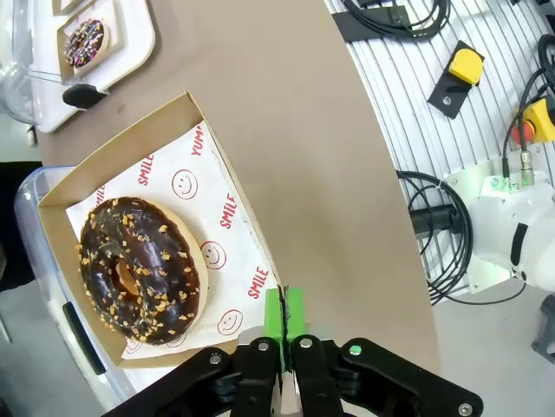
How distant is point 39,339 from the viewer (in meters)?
1.921

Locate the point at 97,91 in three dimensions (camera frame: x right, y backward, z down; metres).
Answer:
(-0.291, -0.428, -0.196)

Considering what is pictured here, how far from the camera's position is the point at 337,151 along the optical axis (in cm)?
40.4

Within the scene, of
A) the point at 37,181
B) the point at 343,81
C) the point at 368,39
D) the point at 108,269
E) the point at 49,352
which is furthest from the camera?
the point at 49,352

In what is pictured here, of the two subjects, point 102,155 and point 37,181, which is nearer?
point 102,155

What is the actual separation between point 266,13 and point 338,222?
31.8cm

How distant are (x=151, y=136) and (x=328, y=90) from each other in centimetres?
29.7

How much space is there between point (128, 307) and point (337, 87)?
36.1 cm

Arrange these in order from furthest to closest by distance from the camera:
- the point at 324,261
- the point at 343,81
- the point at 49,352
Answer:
1. the point at 49,352
2. the point at 324,261
3. the point at 343,81

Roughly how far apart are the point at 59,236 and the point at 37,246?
0.186m

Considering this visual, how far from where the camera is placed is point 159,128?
15.8cm

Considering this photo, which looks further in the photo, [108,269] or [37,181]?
[37,181]

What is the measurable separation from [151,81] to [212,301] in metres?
0.399

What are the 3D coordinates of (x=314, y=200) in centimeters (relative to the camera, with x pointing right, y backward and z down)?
(5.1, -41.9, -1.6)

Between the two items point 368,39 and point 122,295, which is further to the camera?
point 368,39

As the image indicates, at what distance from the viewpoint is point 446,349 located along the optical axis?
120.4 cm

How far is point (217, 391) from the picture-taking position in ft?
0.300

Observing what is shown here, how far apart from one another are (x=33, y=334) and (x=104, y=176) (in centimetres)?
282.5

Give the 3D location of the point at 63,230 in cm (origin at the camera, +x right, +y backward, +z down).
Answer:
(-14.5, -17.9, 1.3)

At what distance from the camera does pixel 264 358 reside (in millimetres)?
96

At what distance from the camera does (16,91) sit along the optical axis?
0.372m

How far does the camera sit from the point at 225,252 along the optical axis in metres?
0.171

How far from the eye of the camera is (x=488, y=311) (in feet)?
3.776
